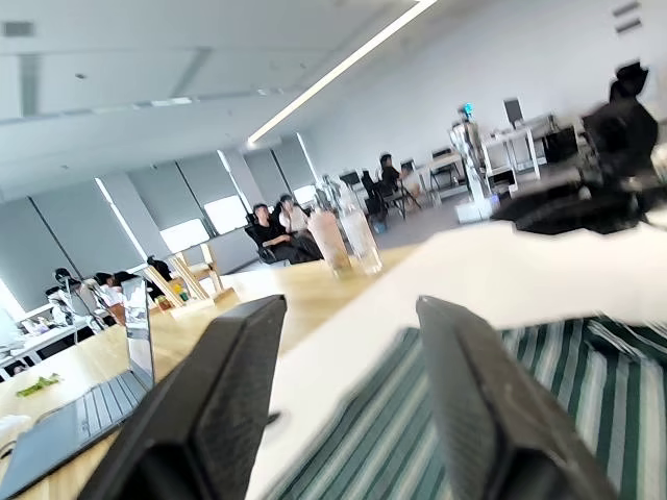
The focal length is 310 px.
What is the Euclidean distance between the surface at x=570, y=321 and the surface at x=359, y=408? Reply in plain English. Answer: The 3D distance between the surface at x=570, y=321 and the surface at x=359, y=408 comes to 23.7 cm.
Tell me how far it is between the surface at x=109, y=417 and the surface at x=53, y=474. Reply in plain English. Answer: Between the surface at x=109, y=417 and the surface at x=53, y=474, the distance is 11.0 cm.
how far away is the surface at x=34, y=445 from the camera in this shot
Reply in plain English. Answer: Seen from the camera, the surface at x=34, y=445 lies at a depth of 55.2 cm.
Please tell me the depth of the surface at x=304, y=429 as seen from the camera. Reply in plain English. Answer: The estimated depth of the surface at x=304, y=429 from the camera is 33.9 cm.
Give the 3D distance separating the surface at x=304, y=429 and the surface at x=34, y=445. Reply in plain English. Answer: The straight-line distance between the surface at x=304, y=429 and the surface at x=34, y=445 is 56.9 cm.
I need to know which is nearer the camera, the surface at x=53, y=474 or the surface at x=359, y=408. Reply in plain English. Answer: Comparing how far the surface at x=53, y=474 and the surface at x=359, y=408 are from the camera, the nearer is the surface at x=359, y=408.
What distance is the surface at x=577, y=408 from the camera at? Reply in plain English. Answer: The surface at x=577, y=408 is at a depth of 23.9 cm.
